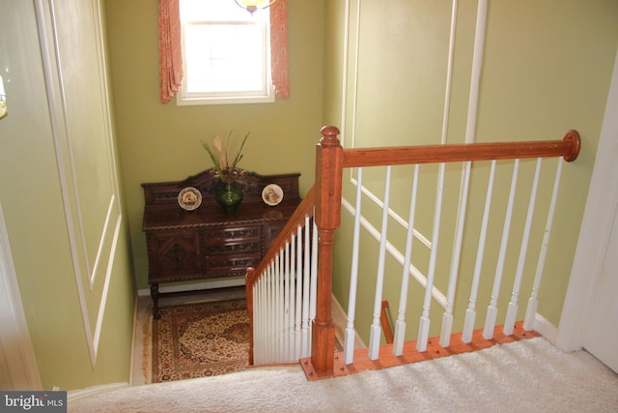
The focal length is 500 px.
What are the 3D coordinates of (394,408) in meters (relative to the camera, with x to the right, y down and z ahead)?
(0.29, 0.68, 1.69)

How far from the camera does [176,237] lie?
4691 millimetres

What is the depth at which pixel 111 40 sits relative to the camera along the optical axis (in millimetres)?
4555

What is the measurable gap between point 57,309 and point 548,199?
6.40 ft

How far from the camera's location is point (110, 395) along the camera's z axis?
70.2 inches

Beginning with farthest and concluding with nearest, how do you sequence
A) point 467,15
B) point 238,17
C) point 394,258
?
point 238,17, point 394,258, point 467,15

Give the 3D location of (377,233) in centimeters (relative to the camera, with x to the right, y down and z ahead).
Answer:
(54, 21, 395)

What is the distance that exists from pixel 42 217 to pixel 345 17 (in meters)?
3.41

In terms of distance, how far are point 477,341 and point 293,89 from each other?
3642 millimetres

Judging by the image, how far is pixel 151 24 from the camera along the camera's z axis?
4602 millimetres

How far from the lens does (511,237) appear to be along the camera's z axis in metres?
2.33

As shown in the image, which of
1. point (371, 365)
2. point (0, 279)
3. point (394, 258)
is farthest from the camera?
point (394, 258)

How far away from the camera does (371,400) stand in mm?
1723

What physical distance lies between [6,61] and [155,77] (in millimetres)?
3453

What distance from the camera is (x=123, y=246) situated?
14.4ft

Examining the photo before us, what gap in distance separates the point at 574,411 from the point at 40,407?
1697 millimetres

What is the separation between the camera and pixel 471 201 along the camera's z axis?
2643mm

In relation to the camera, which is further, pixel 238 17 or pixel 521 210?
pixel 238 17

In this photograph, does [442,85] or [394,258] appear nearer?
[442,85]

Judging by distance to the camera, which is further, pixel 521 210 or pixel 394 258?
pixel 394 258

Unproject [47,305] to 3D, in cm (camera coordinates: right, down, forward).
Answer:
(-88, 33, 167)

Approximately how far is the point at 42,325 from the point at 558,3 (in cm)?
223

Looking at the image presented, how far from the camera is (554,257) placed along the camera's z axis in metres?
2.03
